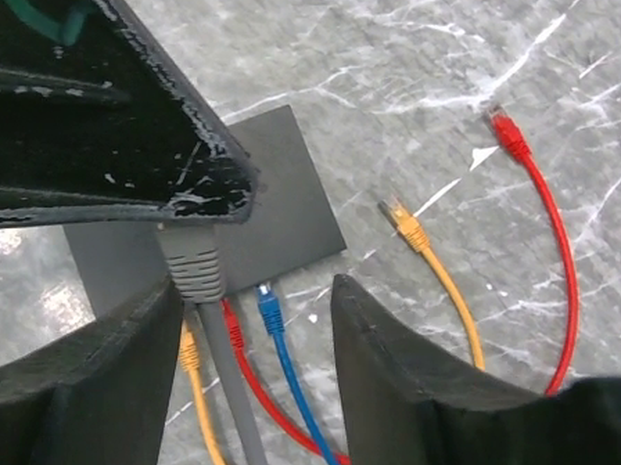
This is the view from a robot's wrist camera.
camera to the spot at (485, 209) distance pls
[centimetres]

~38 centimetres

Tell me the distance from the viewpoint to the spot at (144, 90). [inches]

~4 inches

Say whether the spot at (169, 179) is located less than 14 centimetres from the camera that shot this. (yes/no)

yes

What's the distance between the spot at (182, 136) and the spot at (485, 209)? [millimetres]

~312 millimetres

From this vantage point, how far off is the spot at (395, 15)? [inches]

~15 inches

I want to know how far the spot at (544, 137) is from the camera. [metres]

~0.39 metres

